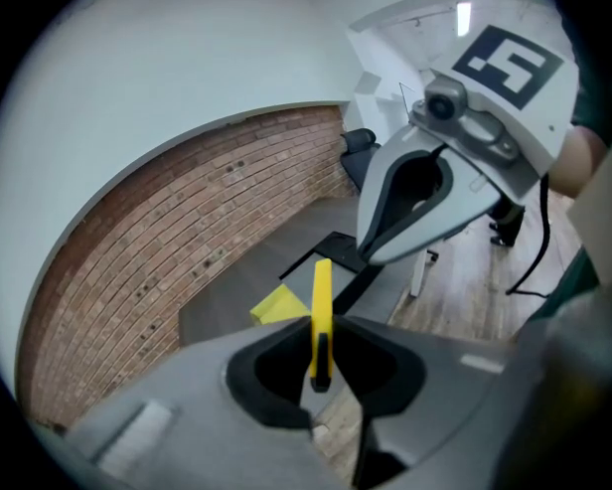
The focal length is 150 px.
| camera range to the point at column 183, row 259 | 64.2cm. |
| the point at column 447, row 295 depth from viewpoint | 79.1cm. |
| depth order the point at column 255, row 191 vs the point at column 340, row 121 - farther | The point at column 340, row 121. |
